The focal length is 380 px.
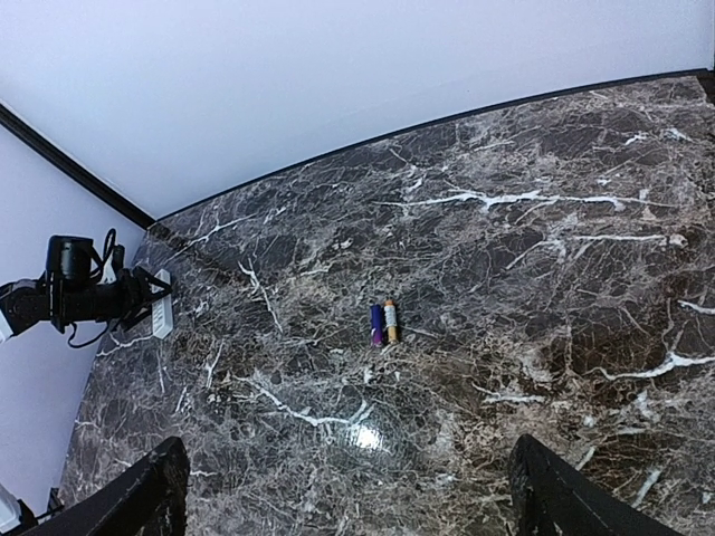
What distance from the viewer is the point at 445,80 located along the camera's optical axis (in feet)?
1.444

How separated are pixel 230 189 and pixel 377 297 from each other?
1.588 feet

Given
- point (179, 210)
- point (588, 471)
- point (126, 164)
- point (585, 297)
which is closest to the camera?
point (588, 471)

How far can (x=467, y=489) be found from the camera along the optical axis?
0.805ft

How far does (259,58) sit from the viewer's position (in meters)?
0.459

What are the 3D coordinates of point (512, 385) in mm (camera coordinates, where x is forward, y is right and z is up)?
(268, 127, -90)

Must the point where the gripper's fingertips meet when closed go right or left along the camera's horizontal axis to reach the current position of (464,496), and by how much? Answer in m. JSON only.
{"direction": "right", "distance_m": 0.087}

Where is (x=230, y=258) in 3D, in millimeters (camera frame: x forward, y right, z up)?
(573, -180, 16)

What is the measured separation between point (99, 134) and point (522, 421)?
84.6cm

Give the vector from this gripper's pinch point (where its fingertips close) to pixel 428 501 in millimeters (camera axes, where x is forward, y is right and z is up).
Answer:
(162, 63, -129)

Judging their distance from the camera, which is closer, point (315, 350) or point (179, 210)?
point (315, 350)

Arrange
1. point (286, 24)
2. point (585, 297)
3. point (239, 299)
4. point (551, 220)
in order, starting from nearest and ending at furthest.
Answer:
point (585, 297) < point (551, 220) < point (286, 24) < point (239, 299)

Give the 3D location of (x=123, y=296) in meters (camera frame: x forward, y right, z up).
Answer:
(0.527, -0.349, -0.043)

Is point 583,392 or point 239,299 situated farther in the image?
point 239,299

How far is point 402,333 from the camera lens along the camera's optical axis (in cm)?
34.7

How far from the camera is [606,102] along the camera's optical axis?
1.096ft

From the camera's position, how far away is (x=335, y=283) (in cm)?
42.7

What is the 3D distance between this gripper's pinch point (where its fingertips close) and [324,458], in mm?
262

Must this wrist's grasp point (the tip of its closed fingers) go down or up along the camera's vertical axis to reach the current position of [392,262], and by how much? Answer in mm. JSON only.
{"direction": "up", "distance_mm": 58}

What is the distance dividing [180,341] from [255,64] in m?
0.422

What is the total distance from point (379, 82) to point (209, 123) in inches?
11.76

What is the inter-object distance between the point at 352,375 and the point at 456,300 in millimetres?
120

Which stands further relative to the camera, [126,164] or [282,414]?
[126,164]

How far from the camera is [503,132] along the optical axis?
398mm

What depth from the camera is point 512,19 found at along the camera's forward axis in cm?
34.0

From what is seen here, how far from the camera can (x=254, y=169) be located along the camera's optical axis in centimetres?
67.4

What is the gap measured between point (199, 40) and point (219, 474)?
55.6 cm
